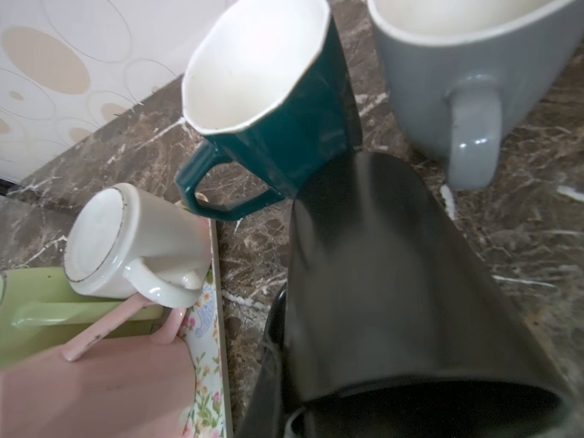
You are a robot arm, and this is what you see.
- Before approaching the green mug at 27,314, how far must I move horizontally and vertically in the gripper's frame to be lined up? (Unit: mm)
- 184 mm left, 43 mm down
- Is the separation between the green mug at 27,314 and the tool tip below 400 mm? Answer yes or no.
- Yes
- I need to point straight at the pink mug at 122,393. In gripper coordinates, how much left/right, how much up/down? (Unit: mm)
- 110 mm left, 76 mm down
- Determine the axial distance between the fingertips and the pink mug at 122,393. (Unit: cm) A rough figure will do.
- Roughly 3 cm
